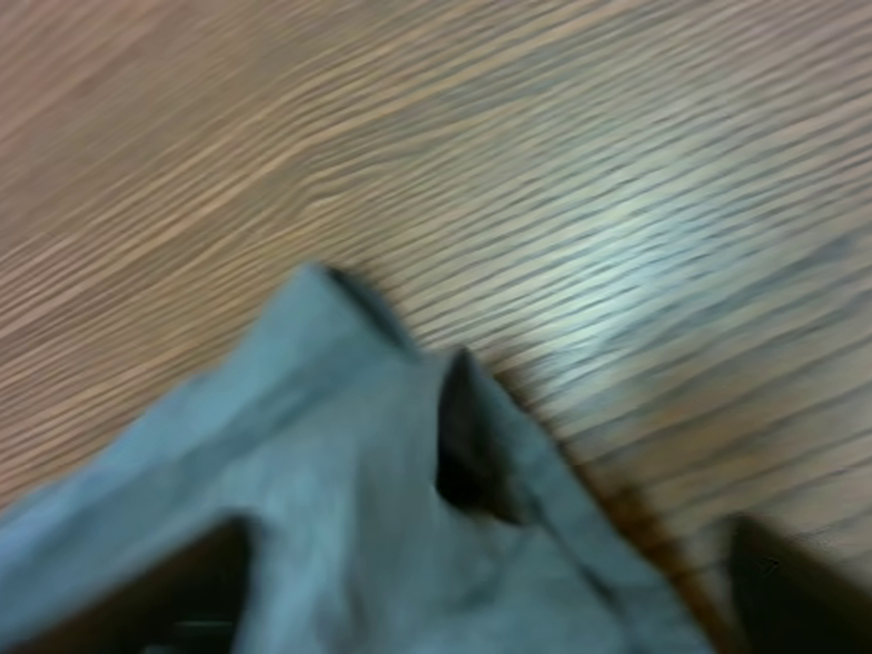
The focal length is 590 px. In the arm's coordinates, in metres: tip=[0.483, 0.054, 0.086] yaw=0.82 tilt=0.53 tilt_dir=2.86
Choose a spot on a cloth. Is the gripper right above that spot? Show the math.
Cloth: pixel (289, 442)
Where the gripper would land: (566, 450)
Offset right in the picture ≈ -0.096 m
Offset up in the picture ≈ -0.002 m
Picture right, in the arm's axes = (cos(yaw), sin(yaw)) = (cos(0.82), sin(0.82)) = (0.682, 0.731)
Picture up, in the arm's axes = (-sin(yaw), cos(yaw)) = (-0.731, 0.682)
Move = offset right × picture right + offset up × picture up = -0.096 × (0.682, 0.731) + (-0.002) × (-0.731, 0.682) = (-0.064, -0.072) m
Target = tip + move = (0.483, 0.054) + (-0.064, -0.072) = (0.419, -0.018) m
Distance to move = √((-0.064)² + (-0.072)²) = 0.096 m
Lined up (within 0.02 m)? 0.096 ≥ 0.02, so no
